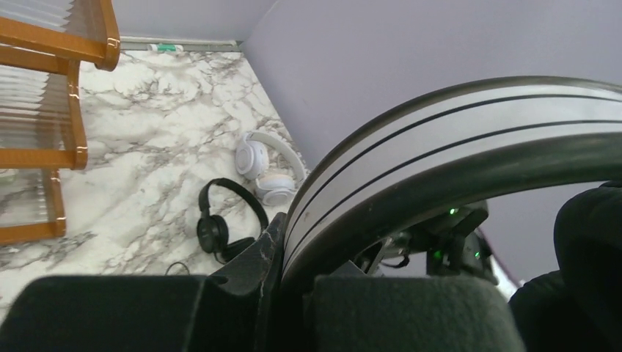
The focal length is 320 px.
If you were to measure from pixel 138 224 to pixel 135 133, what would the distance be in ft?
0.58

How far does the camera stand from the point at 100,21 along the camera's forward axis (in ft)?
0.92

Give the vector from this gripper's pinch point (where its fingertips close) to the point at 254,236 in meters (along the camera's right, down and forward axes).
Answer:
(-0.122, 0.104, 0.536)

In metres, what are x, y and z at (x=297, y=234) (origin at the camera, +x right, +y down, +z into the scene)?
(-0.005, 0.015, 0.088)

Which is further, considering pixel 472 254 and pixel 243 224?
pixel 243 224

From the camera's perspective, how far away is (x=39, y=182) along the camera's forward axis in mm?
449

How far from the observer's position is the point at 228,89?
2.656 ft

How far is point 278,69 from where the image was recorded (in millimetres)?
917

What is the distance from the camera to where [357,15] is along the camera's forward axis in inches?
29.70

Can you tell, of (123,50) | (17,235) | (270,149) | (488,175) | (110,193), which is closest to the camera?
(488,175)

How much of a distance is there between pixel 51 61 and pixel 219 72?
46.2cm

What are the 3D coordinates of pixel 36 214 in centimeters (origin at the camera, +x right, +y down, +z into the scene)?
(-38.1, 4.8, 43.1)

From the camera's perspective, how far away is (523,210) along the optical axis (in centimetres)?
68.4

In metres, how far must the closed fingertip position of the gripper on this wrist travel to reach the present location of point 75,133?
0.33

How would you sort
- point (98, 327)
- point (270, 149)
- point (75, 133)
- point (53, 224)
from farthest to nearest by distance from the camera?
1. point (270, 149)
2. point (53, 224)
3. point (75, 133)
4. point (98, 327)

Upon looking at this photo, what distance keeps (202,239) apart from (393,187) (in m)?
0.56

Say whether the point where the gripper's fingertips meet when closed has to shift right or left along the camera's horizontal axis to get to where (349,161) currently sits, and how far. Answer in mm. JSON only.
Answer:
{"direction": "right", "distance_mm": 17}

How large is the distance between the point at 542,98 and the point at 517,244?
0.77 meters

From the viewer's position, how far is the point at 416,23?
2.274 feet

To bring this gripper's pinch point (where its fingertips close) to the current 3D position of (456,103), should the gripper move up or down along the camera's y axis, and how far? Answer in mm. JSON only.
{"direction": "up", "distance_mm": 38}

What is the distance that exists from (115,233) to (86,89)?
26.4 cm

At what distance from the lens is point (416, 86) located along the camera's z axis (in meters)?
0.74

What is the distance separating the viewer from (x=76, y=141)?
1.131 ft

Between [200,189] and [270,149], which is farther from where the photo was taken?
[270,149]

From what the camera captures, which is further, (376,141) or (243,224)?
(243,224)

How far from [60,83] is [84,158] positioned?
100 mm

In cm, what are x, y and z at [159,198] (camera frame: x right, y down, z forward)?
(-27.8, 3.4, 56.9)
